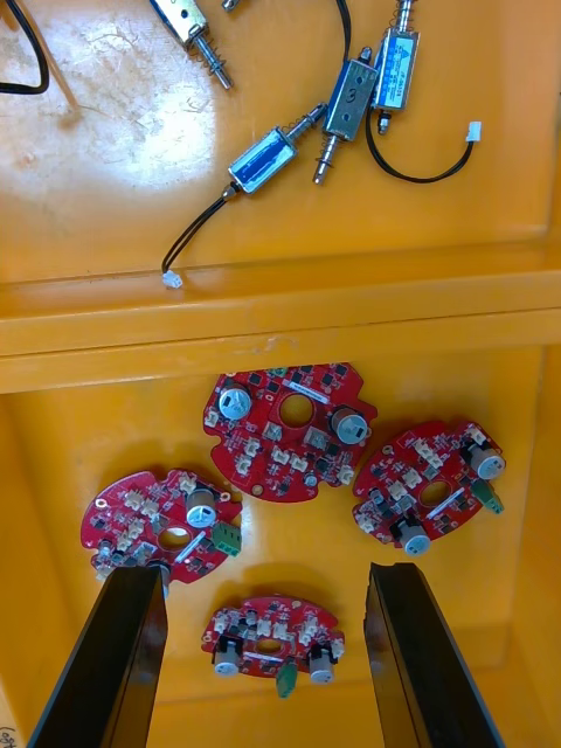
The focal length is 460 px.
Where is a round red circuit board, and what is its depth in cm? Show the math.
Position in the image: (396, 489)
Opposite edges: (357, 520), (498, 448)
Size in the image = sqrt((498 - 357)^2 + (520 - 448)^2) = 158 px
Physical size: about 9.0 cm
Depth = focal length * physical size / size in the image = 460 * 9.0 / 158 = 26.2 cm
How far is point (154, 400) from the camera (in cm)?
25.3
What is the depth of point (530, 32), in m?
0.205
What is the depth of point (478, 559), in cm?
30.2
